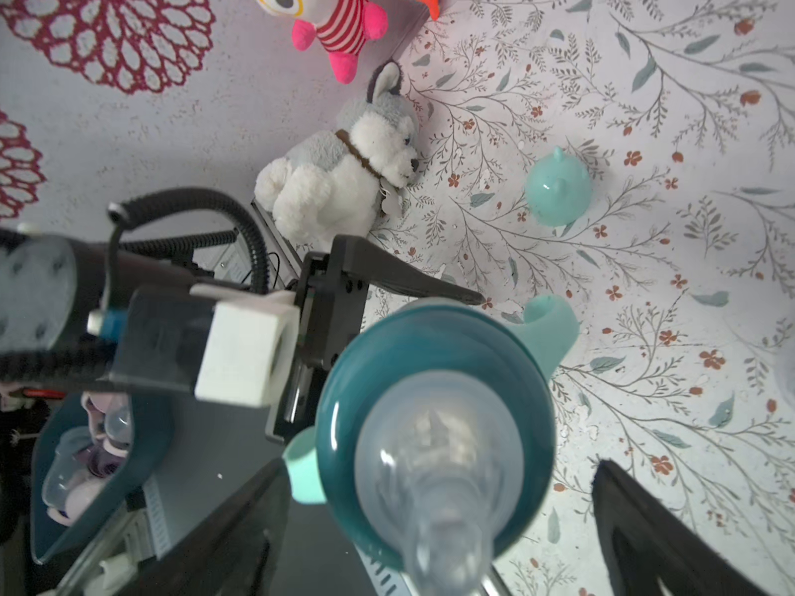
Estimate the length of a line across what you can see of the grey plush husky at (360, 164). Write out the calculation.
Actual size ~ 21.8 cm
Opposite edges: (281, 234), (416, 117)
Size in the image = sqrt((416 - 281)**2 + (234 - 117)**2) = 179 px
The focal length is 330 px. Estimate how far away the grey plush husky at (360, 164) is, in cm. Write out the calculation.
Depth = focal length * actual size / size in the image = 330 * 21.8 / 179 = 40.2 cm
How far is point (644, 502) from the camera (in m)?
0.077
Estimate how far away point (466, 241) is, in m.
0.420
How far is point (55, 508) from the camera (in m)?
0.606
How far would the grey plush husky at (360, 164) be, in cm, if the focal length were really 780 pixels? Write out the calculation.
Depth = focal length * actual size / size in the image = 780 * 21.8 / 179 = 95.0 cm
